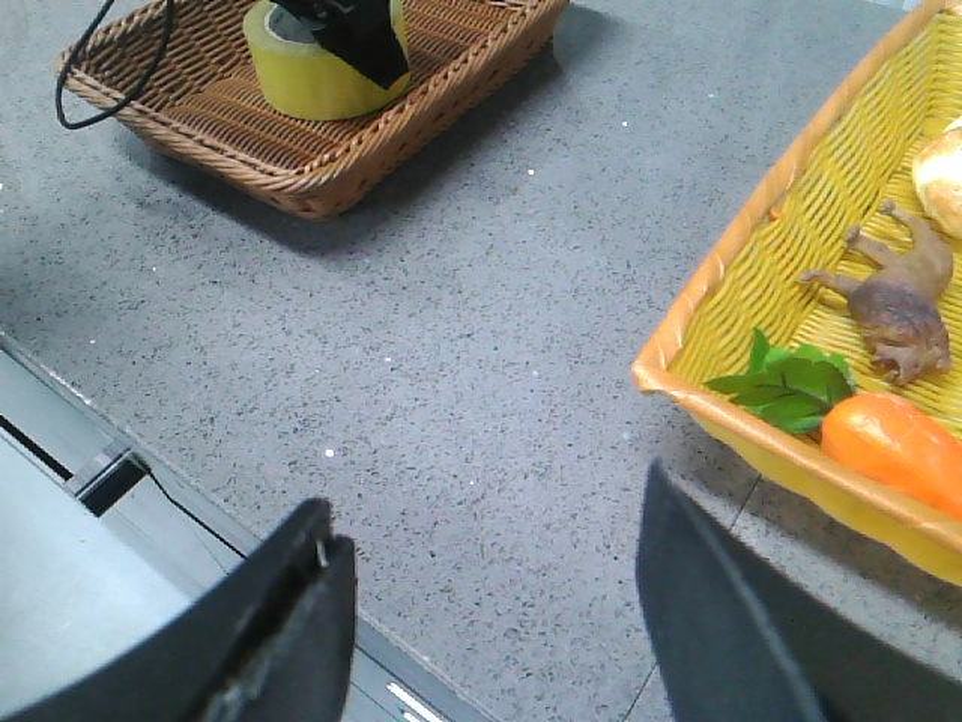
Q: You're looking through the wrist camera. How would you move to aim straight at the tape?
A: Go 0.118 metres to the left and 0.064 metres up.
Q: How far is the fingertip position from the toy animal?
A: Around 0.315 metres, I'd say.
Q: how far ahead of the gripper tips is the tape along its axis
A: 0.428 metres more.
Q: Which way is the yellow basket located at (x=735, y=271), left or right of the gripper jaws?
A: Right!
